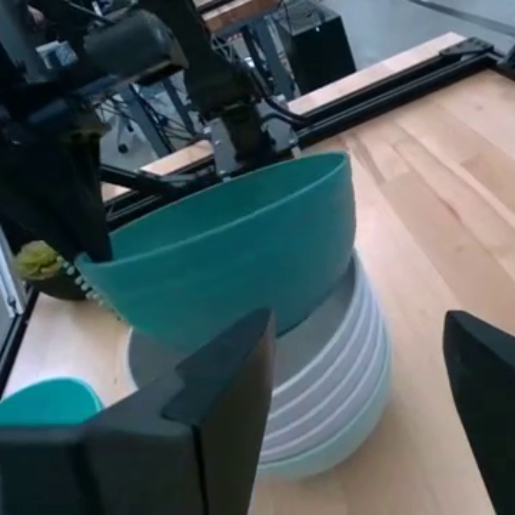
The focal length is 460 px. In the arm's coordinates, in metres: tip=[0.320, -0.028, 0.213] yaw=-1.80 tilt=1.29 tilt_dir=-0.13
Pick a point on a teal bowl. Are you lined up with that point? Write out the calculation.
Teal bowl: at (223, 258)
Spot straight below the gripper: below the image
Gap right in the image ≈ -0.059 m
Gap up in the image ≈ 0.073 m
Image right, in the arm's axes = (cos(yaw), sin(yaw)) = (cos(-1.80), sin(-1.80)) = (-0.227, -0.974)
Image up, in the arm's axes = (-sin(yaw), cos(yaw)) = (0.974, -0.227)
Move = gap right × image right + gap up × image up = -0.059 × (-0.227, -0.974) + 0.073 × (0.974, -0.227) = (0.084, 0.041) m
Target = tip + move = (0.320, -0.028) + (0.084, 0.041) = (0.404, 0.013) m
Distance to move = √(0.084² + 0.041²) = 0.093 m
Lined up (within 0.02 m)? 0.093 ≥ 0.02, so no
